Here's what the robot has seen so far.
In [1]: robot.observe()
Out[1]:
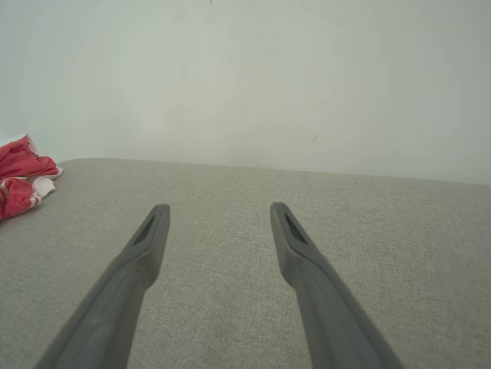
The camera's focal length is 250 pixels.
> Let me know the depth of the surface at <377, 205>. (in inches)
11.0
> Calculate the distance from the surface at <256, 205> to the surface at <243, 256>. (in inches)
3.1
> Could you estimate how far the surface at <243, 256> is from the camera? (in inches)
8.7
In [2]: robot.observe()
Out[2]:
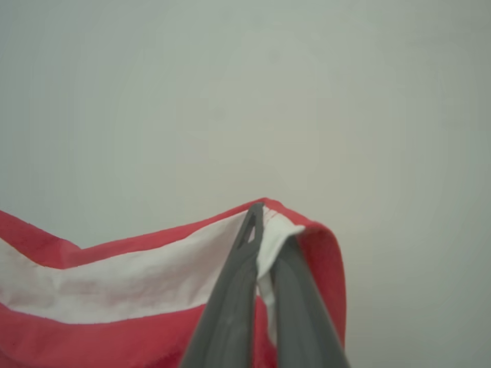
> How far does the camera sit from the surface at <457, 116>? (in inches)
12.9
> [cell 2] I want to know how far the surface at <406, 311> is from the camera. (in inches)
14.7
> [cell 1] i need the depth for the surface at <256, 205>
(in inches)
11.4
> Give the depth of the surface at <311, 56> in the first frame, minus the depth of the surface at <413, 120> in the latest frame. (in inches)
2.9
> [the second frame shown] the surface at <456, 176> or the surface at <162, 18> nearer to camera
surface at <456, 176>
